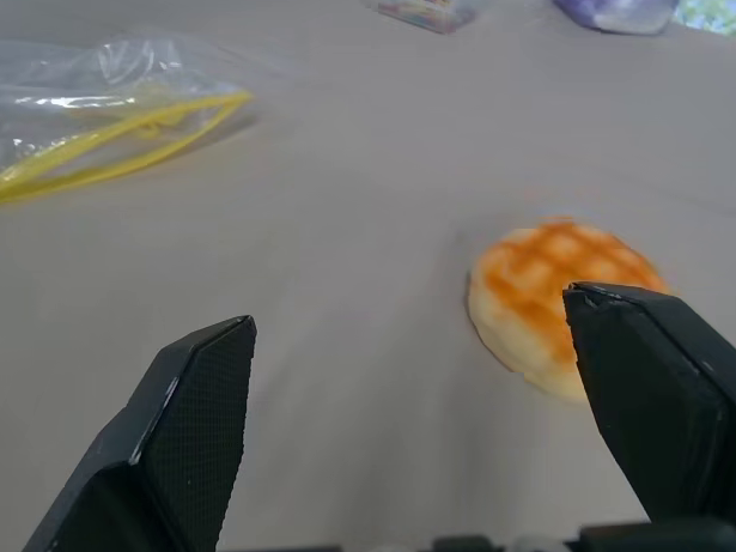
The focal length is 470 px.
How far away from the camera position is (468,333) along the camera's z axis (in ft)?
0.666

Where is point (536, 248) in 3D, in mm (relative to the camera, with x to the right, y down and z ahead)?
(71, -12, 199)

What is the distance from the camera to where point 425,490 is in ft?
0.511

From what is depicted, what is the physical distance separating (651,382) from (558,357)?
0.346 feet

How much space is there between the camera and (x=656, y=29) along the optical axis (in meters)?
0.464

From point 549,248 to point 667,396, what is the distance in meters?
0.138

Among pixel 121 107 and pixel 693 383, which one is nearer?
pixel 693 383

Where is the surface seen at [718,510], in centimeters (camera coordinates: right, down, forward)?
(4.5, 3.0, 6.0)

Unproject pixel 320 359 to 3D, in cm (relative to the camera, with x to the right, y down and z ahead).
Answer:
(-1.9, 3.3, 18.4)

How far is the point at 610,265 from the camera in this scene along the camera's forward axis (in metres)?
0.193

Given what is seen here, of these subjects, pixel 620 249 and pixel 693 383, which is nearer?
pixel 693 383

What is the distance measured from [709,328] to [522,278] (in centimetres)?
12.1

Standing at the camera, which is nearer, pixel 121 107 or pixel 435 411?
pixel 435 411

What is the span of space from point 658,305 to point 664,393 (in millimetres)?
16

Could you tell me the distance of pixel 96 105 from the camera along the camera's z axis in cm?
25.4

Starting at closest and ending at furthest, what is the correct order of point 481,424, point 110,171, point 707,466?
1. point 707,466
2. point 481,424
3. point 110,171

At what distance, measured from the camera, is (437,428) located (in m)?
0.173

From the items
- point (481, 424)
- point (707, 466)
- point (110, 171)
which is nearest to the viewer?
point (707, 466)

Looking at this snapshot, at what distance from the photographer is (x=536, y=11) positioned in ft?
1.585

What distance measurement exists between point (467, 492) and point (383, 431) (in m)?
0.034

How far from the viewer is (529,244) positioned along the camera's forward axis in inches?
7.90

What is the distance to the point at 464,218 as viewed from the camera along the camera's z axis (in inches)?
9.68

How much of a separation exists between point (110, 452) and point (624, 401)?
0.078m
